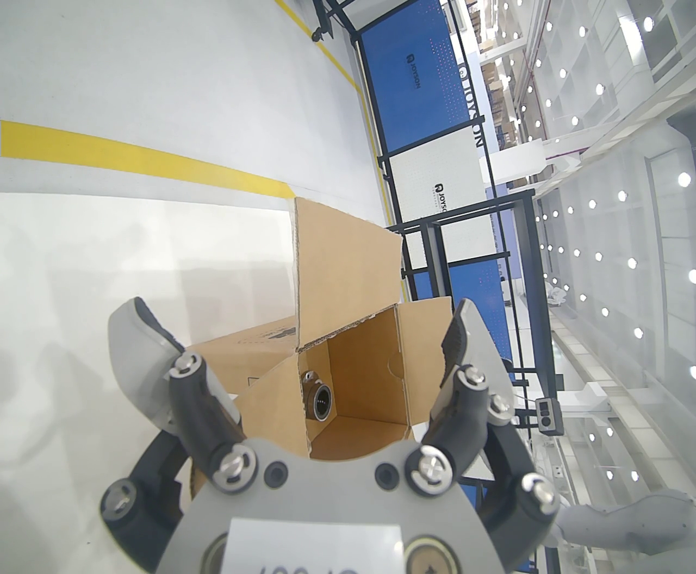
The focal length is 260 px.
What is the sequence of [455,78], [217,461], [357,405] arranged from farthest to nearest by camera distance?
[455,78] > [357,405] > [217,461]

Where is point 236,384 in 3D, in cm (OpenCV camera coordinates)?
(-8.8, 8.4, 23.5)

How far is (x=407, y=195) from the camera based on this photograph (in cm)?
296.4

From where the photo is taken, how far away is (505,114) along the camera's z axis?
425.4cm

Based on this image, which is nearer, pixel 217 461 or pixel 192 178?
pixel 217 461

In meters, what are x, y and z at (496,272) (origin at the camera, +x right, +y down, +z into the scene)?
(1.716, -0.204, 2.686)

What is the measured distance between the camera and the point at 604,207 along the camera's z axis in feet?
11.73

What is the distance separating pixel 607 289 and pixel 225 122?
5.60 metres

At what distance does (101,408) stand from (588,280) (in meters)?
6.12

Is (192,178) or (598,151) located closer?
(192,178)

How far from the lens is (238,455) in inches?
2.39

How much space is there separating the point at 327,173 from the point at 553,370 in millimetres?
1774

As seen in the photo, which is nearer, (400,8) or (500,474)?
(500,474)

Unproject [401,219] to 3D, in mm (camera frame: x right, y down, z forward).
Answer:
(804, -841, 3050)

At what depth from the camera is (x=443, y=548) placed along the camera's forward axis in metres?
0.05

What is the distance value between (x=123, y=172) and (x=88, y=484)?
95.2 centimetres

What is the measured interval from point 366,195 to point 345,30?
2152 millimetres

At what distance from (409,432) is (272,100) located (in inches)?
71.64

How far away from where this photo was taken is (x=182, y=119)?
1.01 metres

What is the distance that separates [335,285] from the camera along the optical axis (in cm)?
24.3

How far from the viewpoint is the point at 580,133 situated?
323.6cm

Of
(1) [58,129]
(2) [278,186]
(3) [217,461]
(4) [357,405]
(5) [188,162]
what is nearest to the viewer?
(3) [217,461]

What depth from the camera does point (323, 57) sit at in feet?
7.31
